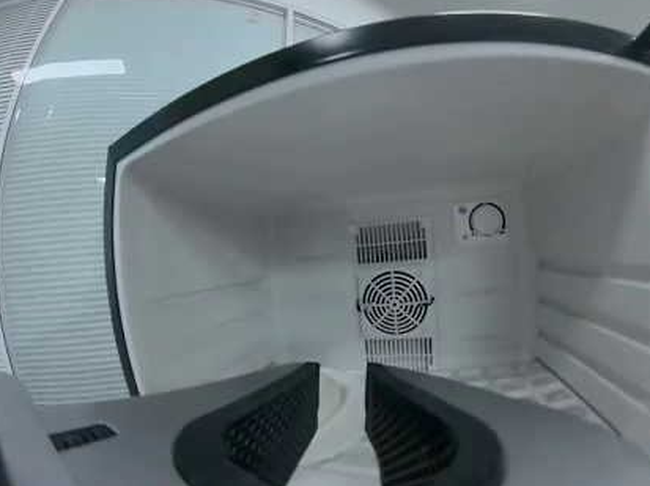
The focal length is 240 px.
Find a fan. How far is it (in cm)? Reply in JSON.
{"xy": [397, 302], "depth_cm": 28.5}
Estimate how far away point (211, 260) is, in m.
0.234
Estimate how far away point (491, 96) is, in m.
0.100
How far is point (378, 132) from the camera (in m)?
0.140
